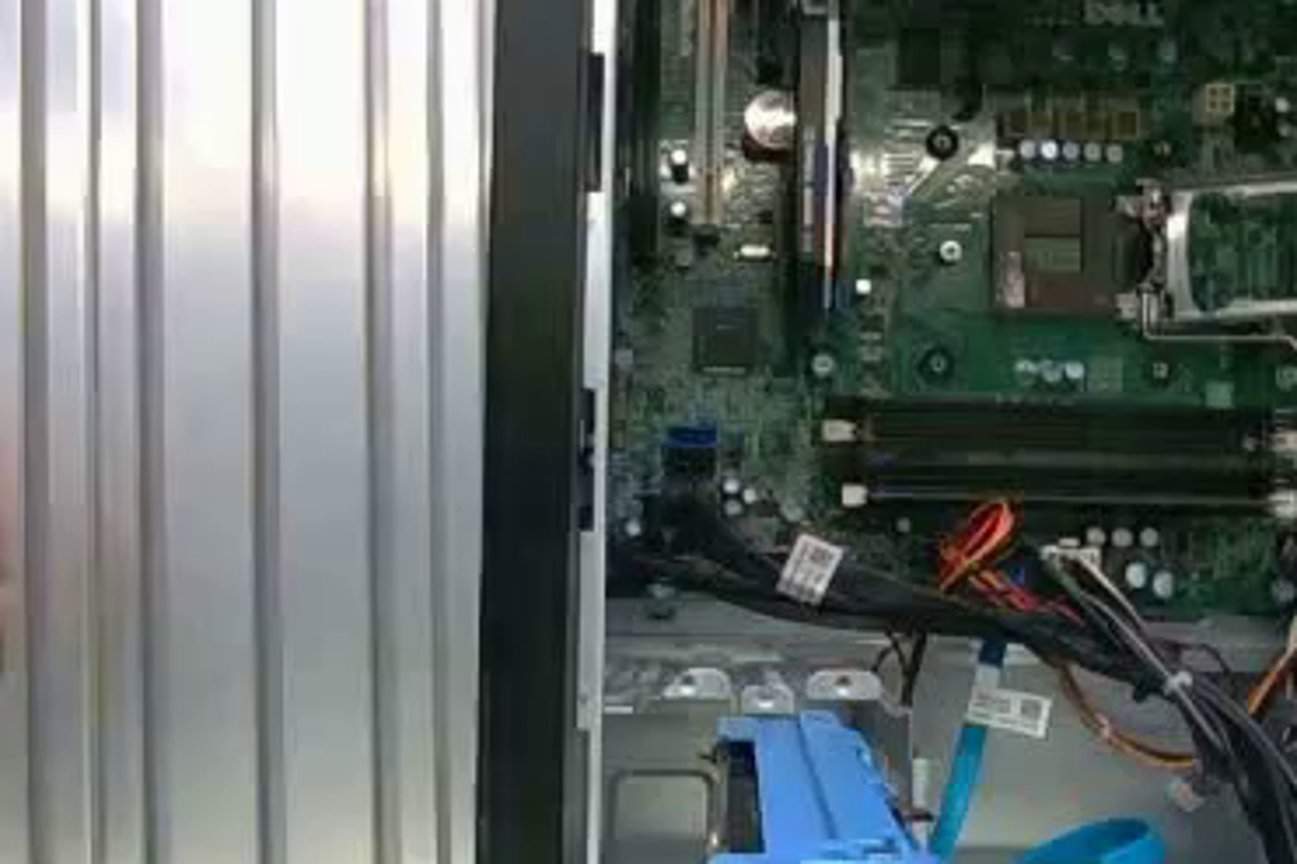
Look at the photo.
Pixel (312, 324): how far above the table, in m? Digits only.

0.000

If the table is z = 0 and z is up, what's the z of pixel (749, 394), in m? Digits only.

0.015

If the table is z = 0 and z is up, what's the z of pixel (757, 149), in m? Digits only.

0.021

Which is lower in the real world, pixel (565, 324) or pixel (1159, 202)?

pixel (1159, 202)

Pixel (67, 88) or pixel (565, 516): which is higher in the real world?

pixel (565, 516)

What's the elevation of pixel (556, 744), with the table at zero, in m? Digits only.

0.174

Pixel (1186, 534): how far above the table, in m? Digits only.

0.017

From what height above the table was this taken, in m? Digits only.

0.478

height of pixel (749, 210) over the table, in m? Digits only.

0.017

